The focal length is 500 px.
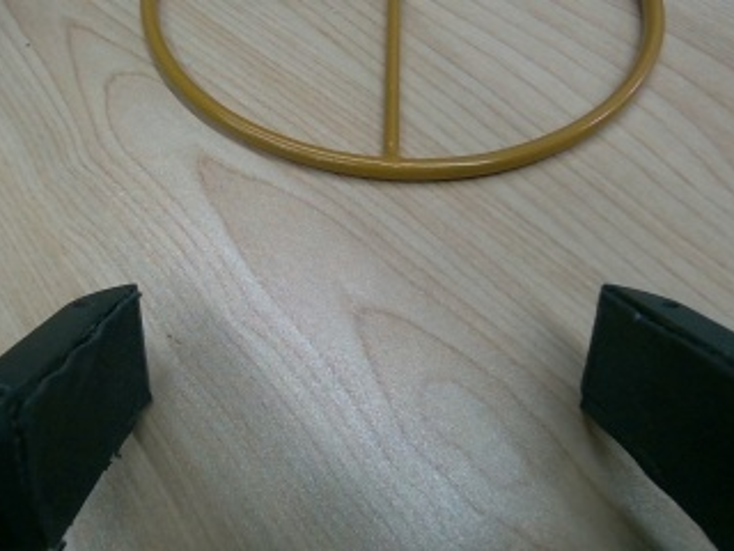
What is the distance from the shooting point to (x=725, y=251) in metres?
0.13

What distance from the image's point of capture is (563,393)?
10.7 cm

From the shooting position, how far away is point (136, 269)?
0.373 ft

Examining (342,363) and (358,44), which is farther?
(358,44)

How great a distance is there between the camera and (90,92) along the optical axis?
0.14 metres

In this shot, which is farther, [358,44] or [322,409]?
[358,44]

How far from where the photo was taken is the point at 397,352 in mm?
110

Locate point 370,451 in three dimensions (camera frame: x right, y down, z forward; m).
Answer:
(0.000, 0.035, 0.099)

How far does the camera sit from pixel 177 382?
0.10 m

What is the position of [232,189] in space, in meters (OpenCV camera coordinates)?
(-0.035, -0.022, 0.127)

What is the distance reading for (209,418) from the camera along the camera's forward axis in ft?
0.33

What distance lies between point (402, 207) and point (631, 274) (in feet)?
0.18

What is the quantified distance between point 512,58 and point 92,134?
0.12 meters

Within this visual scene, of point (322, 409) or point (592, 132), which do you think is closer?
point (322, 409)

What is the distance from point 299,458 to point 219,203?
66mm

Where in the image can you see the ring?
(388, 166)

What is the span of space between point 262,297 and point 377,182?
0.04 metres

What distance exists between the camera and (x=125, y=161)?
0.13 m
